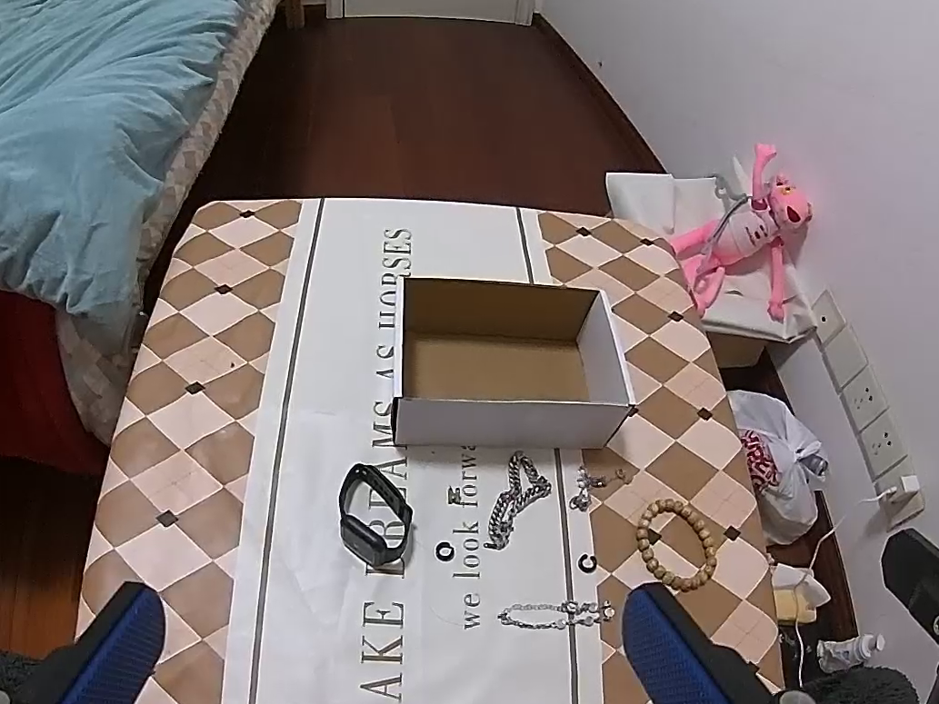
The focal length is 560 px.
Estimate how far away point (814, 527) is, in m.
0.835
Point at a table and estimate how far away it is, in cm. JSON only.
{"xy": [195, 443], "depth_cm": 44.7}
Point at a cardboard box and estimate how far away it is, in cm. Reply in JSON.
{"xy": [509, 434], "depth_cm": 43.6}
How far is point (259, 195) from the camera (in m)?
1.312
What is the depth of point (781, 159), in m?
0.833
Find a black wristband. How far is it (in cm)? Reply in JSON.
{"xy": [374, 516], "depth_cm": 42.2}
